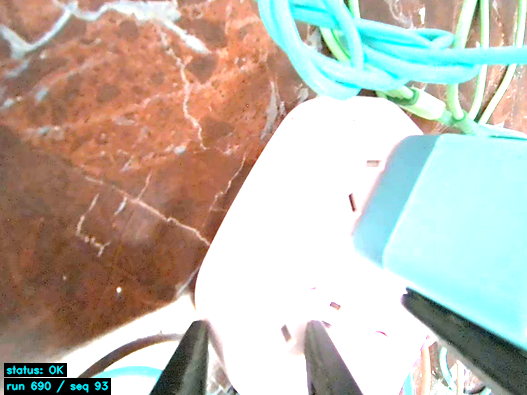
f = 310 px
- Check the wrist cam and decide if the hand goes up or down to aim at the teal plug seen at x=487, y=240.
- Up.
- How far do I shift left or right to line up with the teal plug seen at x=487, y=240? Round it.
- 5 centimeters to the right.
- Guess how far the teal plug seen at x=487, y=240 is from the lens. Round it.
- 7 centimeters.
